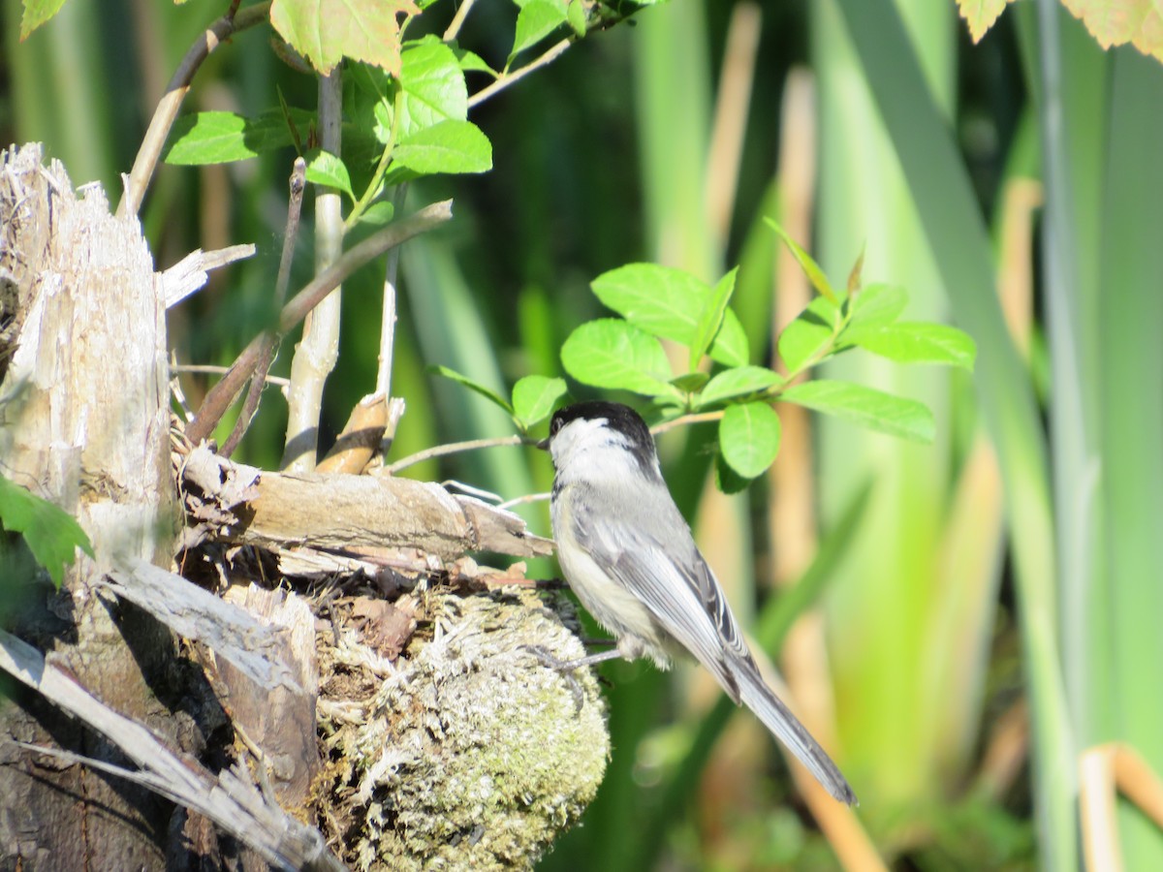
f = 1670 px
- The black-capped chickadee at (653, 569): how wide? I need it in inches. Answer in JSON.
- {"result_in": 2.0}
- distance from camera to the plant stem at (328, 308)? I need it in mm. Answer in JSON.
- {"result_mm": 405}
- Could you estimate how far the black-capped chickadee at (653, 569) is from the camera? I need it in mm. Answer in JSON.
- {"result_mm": 486}
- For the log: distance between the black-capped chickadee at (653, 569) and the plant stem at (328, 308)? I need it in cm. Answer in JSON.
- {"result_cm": 13.5}
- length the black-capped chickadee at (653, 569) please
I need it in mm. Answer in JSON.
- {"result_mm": 142}
